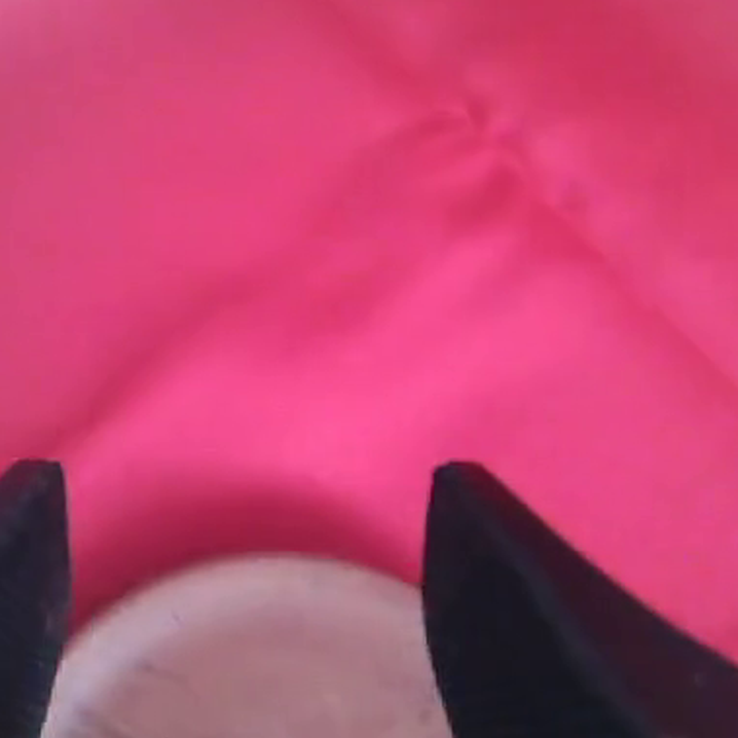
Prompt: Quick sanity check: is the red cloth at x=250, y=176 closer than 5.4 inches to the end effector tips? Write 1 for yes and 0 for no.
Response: 0

